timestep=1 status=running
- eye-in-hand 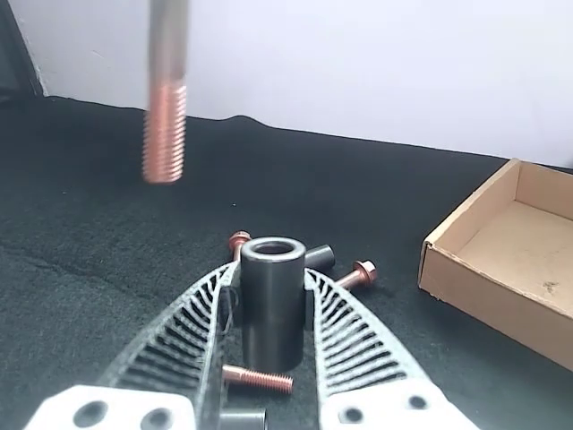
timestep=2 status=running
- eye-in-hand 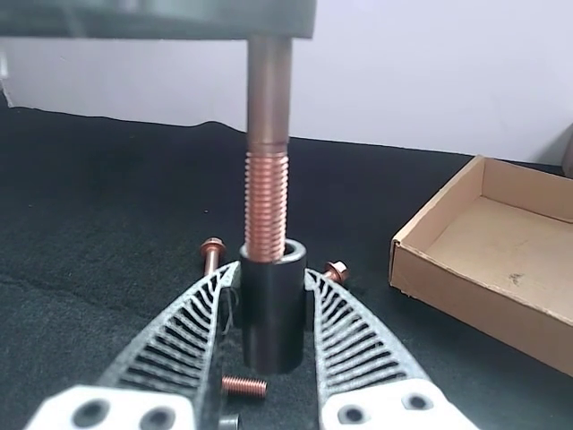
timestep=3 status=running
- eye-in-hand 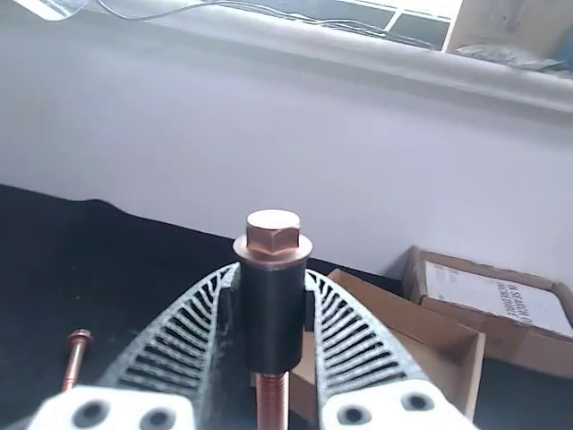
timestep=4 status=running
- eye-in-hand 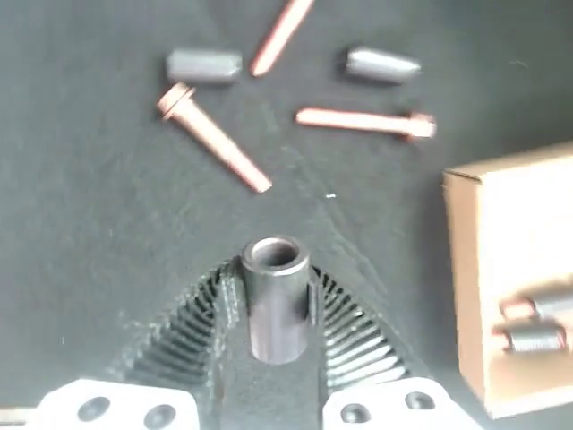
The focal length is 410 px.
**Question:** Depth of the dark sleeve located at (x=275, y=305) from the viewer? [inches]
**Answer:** Estimated at 4.7 in.

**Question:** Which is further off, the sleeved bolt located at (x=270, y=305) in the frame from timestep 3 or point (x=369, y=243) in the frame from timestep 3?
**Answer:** That's point (x=369, y=243) in the frame from timestep 3.

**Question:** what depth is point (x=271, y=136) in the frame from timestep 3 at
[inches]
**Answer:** Somewhere near 18.7 in.

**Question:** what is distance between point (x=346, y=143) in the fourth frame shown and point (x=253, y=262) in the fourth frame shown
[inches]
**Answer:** roughly 5.7 in

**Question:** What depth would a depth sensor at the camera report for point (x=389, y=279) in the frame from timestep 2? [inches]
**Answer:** Looks like 11.1 in.

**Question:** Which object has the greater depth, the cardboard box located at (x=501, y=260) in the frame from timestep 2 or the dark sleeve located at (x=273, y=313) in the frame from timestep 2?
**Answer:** My answer is the cardboard box.

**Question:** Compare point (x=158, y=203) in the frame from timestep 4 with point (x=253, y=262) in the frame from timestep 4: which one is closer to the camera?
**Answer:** It's point (x=253, y=262) in the frame from timestep 4.

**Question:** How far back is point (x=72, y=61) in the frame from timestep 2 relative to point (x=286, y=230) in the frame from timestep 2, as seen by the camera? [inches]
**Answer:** That's about 9.0 in.

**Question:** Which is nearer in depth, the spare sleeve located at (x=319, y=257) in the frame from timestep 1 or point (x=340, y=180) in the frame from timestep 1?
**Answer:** The spare sleeve located at (x=319, y=257) in the frame from timestep 1, it seems.

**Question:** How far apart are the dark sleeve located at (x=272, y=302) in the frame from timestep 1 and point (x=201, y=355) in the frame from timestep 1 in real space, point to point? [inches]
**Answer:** Just about 1.1 in.

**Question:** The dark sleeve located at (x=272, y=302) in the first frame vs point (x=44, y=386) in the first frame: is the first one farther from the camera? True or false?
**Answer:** false

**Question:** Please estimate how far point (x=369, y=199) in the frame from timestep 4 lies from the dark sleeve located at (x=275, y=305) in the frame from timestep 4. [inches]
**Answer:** About 6.0 in apart.

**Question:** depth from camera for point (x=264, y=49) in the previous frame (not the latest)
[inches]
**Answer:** Somewhere near 17.4 in.

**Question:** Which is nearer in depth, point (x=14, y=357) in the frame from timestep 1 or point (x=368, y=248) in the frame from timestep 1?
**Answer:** Point (x=14, y=357) in the frame from timestep 1 is closest.

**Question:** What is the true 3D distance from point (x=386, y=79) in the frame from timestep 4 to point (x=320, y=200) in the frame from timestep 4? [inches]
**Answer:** The distance is about 3.1 in.

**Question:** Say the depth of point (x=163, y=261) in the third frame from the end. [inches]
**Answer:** I'd say 13.0 in.

